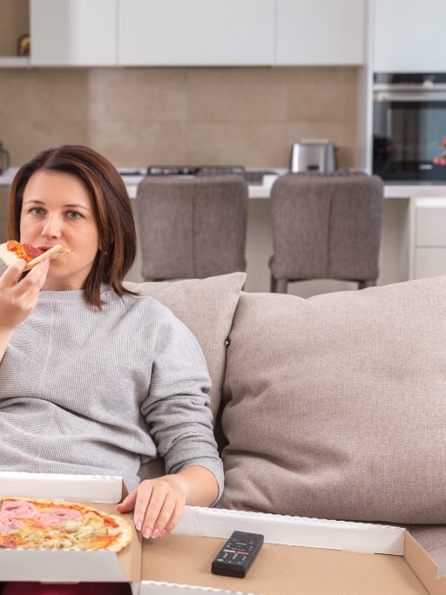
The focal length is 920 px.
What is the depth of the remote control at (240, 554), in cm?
114.9
